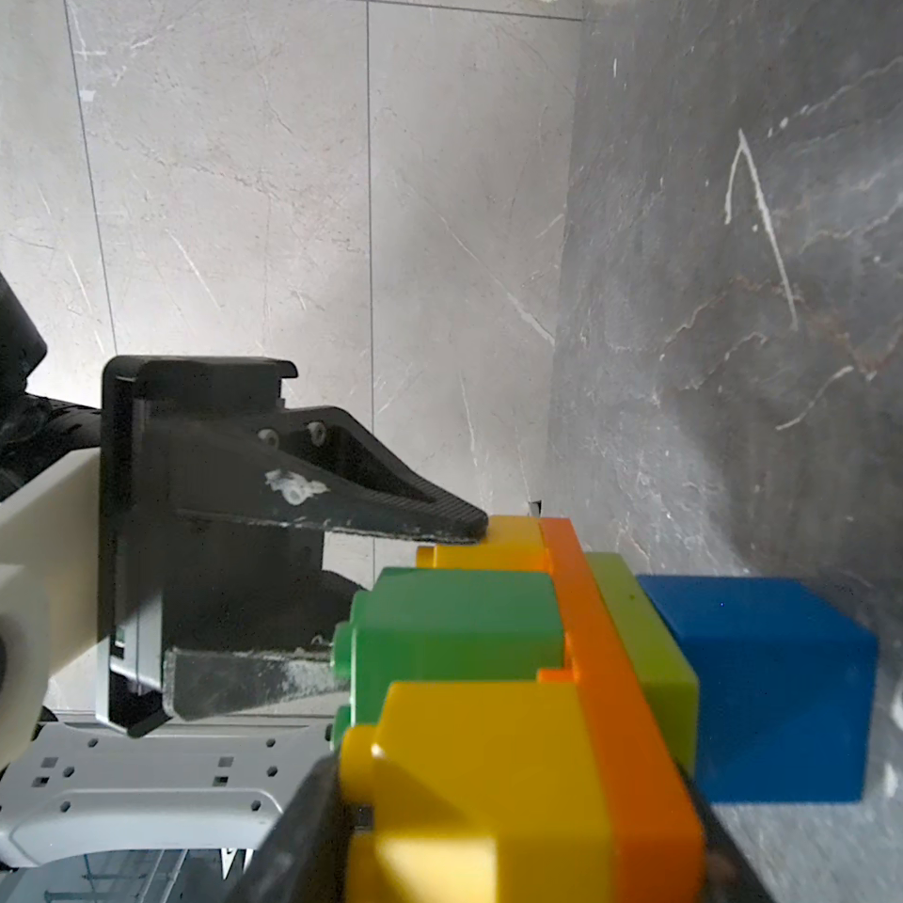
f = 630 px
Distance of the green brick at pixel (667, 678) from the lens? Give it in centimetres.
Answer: Close to 10.0 cm.
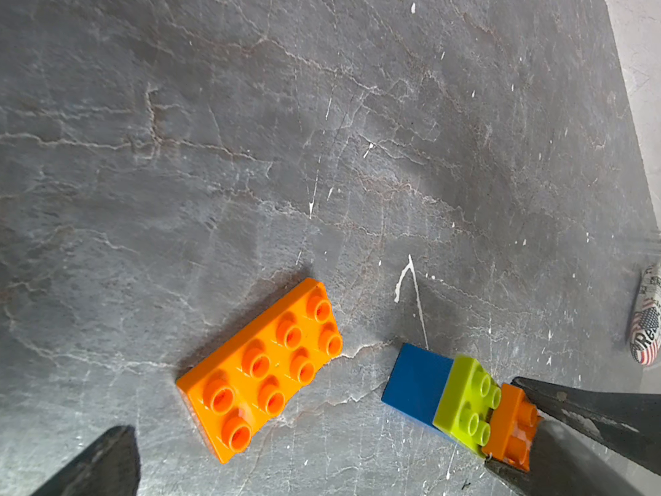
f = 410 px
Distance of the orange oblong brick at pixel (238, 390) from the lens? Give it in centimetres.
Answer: Close to 14.5 cm.
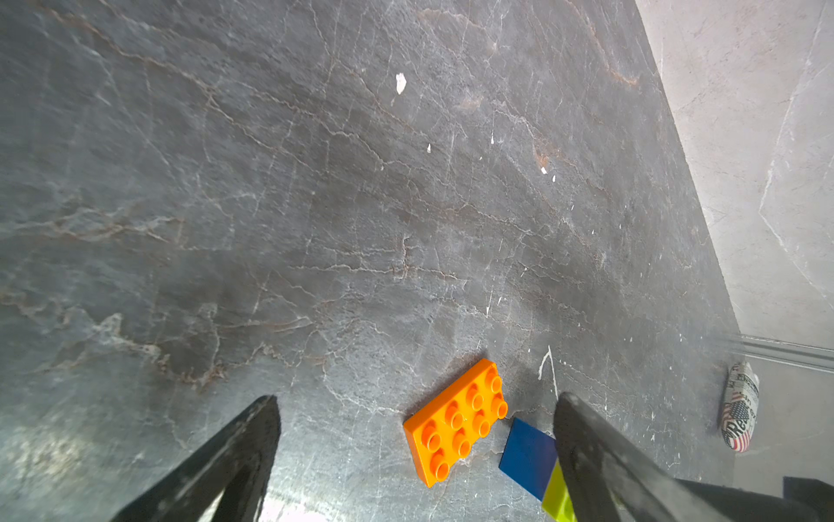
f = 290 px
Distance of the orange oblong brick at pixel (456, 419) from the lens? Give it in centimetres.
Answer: Close to 15.6 cm.
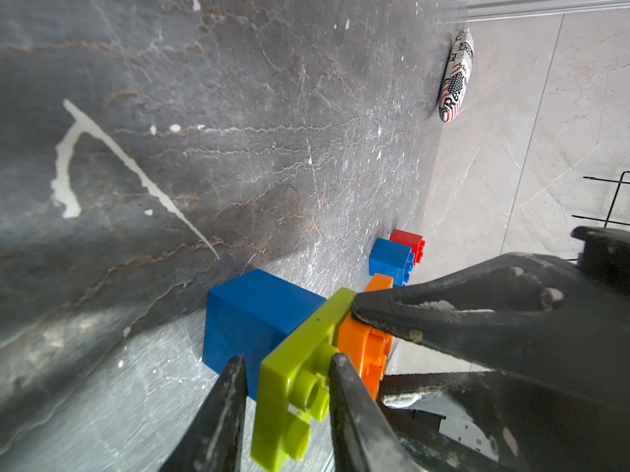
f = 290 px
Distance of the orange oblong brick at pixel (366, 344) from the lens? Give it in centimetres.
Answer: Close to 10.5 cm.
